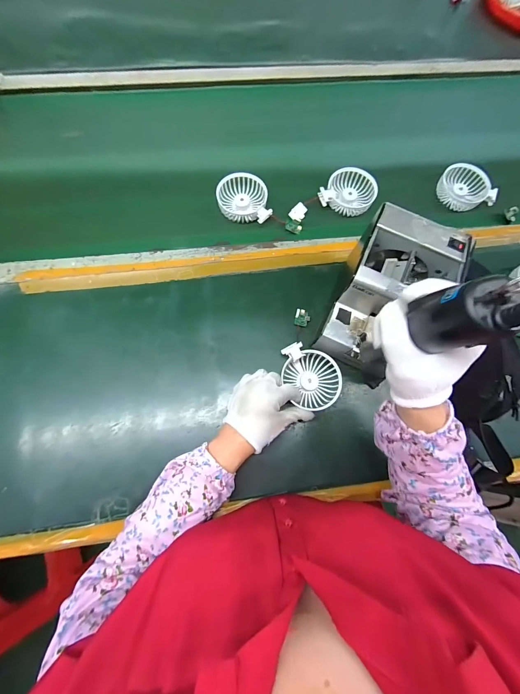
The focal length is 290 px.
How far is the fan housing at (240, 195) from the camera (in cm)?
53.3
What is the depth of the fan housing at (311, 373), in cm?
44.4
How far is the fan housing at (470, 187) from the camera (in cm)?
55.8
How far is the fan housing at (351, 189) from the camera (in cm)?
54.2
